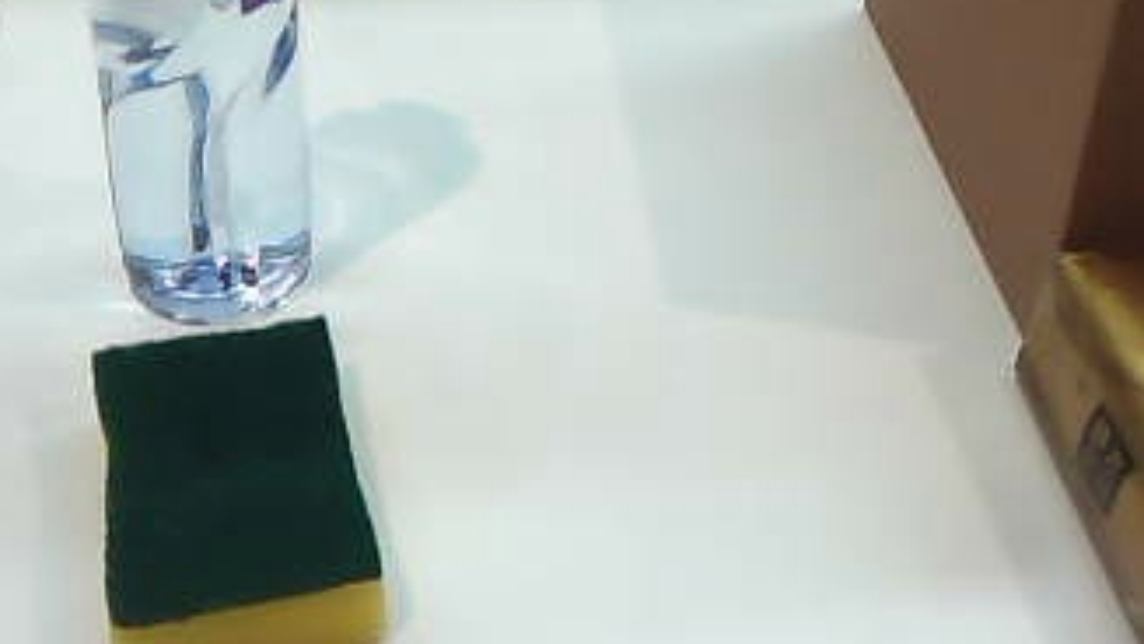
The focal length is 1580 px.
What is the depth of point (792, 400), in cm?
53.1
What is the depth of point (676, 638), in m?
0.451
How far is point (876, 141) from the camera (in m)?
0.655
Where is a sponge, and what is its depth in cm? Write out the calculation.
Position in the image: (243, 551)
Opposite edges: (106, 524), (358, 486)
Apparent span = √((358 - 106)² + (524 - 486)²) = 255 px
True span ≈ 6.7 cm
Distance from the camera = focal length · true span / apparent span = 1580 · 6.7 / 255 = 41.5 cm
